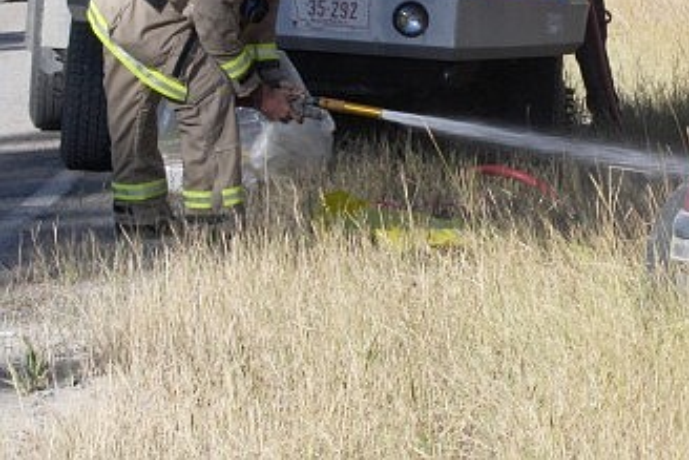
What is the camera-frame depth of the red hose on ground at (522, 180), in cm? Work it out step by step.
Edges: (476, 166), (557, 196)
Physical size parallel to the image plane: about 34.2 cm
Size in the image = sqrt((557 - 476)^2 + (196 - 166)^2) = 86 px
Focal length: about 4980 px
Depth = focal length * physical size / size in the image = 4980 * 34.2 / 86 = 1980.4 cm
